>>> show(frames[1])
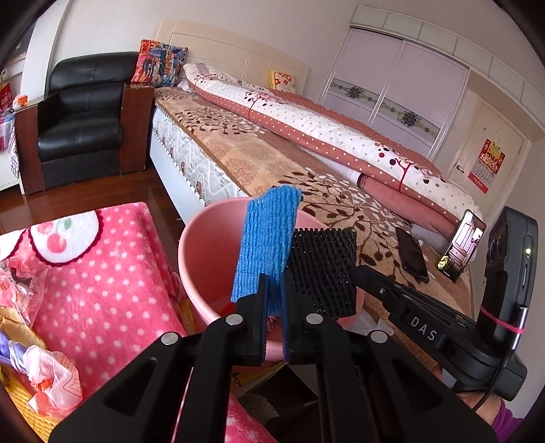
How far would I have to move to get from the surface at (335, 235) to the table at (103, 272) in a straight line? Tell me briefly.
Roughly 0.246 m.
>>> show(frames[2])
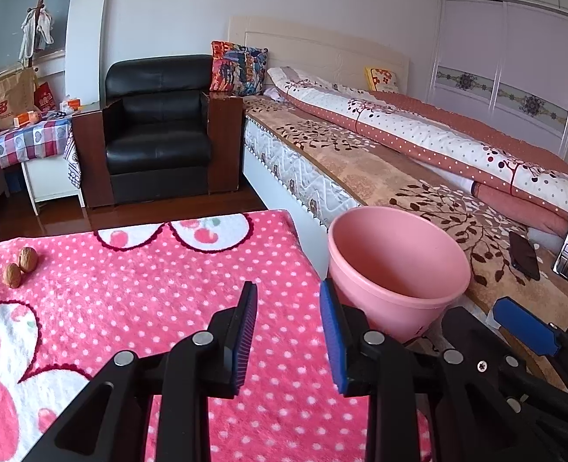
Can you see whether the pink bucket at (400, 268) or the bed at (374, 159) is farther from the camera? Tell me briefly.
It's the bed.
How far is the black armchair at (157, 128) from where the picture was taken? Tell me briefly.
I'd estimate 1.297 m.
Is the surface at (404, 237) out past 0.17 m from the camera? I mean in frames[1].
Yes.
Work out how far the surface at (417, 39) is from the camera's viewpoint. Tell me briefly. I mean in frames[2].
The camera is 2.021 m from the surface at (417, 39).
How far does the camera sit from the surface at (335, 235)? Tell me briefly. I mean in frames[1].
About 0.202 m.
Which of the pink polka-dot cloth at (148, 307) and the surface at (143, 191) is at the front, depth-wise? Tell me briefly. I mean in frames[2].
The pink polka-dot cloth at (148, 307) is closer to the camera.
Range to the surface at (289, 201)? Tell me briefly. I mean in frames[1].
It's about 0.139 m away.
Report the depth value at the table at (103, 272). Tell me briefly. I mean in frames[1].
Looks like 0.162 m.
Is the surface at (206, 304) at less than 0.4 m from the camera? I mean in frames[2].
Yes.
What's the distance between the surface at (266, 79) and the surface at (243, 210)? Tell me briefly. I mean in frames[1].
About 2.109 m.
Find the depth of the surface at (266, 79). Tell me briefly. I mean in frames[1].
That's 1.798 m.
